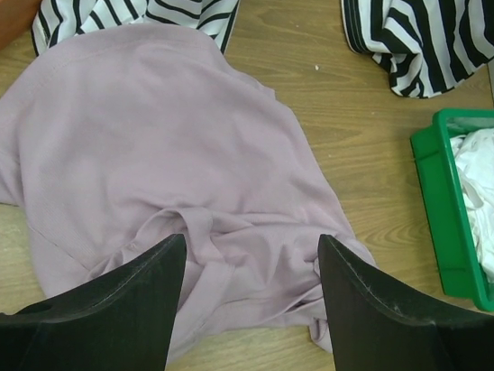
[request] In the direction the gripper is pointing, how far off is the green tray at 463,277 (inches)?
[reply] 4.6 inches
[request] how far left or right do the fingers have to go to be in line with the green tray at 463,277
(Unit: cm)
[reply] right 24.5 centimeters
